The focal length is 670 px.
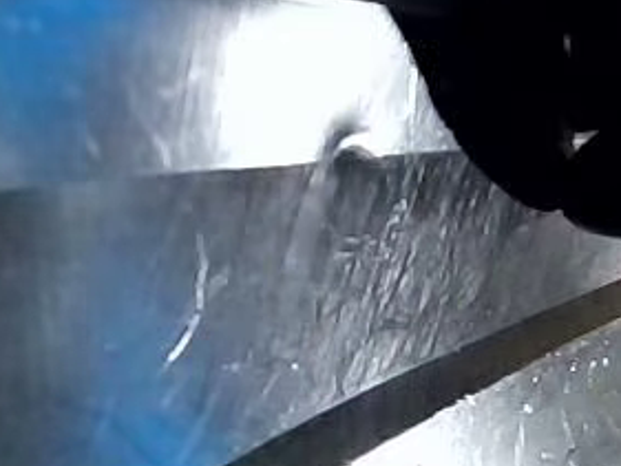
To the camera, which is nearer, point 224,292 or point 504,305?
point 224,292

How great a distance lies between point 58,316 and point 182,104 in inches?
0.99

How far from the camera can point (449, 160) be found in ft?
0.308

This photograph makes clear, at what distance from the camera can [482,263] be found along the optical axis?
9.8 centimetres

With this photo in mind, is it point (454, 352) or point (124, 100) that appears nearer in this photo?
point (124, 100)

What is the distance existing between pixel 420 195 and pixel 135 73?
0.040 metres

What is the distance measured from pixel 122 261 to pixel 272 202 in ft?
0.060

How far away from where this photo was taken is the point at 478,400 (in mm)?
94

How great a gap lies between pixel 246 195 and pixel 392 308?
2.6 centimetres

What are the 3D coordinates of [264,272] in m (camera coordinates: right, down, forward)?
(-0.005, 0.005, 0.080)

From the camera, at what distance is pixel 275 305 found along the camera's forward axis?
0.081m

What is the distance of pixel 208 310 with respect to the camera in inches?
3.00

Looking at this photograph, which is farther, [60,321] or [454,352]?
[454,352]

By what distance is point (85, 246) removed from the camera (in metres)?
0.071

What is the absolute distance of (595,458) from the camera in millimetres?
105

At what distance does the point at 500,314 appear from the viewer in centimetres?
10.0

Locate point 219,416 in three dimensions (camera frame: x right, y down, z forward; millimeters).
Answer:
(-10, 21, 76)

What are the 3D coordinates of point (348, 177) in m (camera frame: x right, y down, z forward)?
(0.005, -0.007, 0.086)

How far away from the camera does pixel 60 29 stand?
0.070 metres

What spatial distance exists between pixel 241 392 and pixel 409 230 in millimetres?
32

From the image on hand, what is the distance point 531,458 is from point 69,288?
0.231 ft
